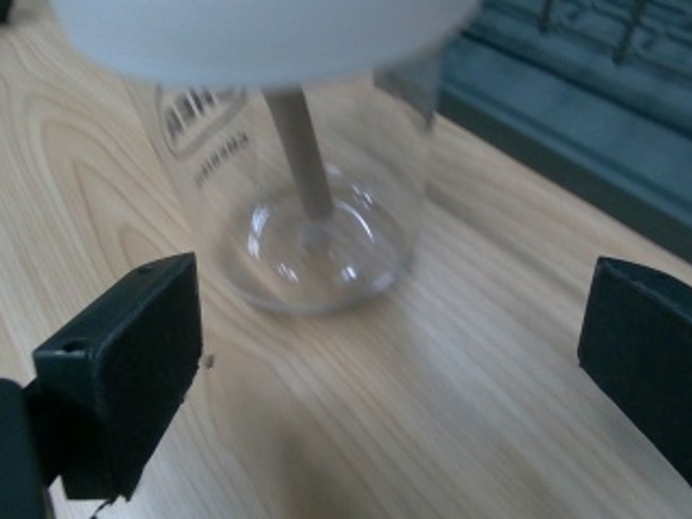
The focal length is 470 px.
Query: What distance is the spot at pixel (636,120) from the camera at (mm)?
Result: The spot at pixel (636,120) sits about 171 mm away.
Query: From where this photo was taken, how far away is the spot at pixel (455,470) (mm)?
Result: Around 120 mm.
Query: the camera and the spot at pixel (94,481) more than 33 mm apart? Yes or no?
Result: Yes
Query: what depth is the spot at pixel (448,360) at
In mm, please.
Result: The camera is 138 mm from the spot at pixel (448,360).
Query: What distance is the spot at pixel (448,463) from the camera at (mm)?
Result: Roughly 121 mm from the viewpoint.
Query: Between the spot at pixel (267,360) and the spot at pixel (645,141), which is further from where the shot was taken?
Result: the spot at pixel (645,141)
